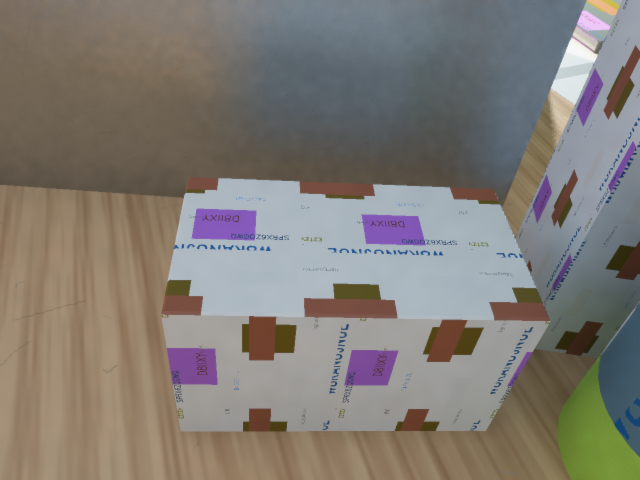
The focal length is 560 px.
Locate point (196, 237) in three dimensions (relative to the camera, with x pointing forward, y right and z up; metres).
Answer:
(0.194, -0.042, 0.001)

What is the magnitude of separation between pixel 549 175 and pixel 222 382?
175 millimetres

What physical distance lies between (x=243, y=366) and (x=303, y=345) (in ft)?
0.08

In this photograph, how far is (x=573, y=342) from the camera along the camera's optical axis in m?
0.26

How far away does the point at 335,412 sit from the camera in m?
0.21

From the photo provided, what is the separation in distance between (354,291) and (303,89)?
13.0 centimetres

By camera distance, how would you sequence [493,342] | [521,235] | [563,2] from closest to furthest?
[493,342], [563,2], [521,235]

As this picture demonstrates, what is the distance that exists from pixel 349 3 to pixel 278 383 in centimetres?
16.3

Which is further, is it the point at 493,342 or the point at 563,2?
the point at 563,2

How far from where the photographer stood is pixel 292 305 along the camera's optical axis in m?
0.18

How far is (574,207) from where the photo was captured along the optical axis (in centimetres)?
23.0

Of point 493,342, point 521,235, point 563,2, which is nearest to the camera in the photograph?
point 493,342

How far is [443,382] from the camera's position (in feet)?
0.67

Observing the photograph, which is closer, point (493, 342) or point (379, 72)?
point (493, 342)

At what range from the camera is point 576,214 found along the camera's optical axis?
22.7 centimetres

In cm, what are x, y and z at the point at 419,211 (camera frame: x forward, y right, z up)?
(21.5, 3.8, 1.1)

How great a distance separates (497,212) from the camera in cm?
21.9

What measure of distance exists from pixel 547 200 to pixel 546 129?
17.5cm

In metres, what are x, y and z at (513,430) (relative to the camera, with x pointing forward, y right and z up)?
(0.234, 0.080, -0.079)

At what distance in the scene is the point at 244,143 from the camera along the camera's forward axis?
0.30m

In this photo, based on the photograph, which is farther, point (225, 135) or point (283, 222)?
point (225, 135)

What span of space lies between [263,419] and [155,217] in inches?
5.50

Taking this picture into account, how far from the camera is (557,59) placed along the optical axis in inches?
10.35
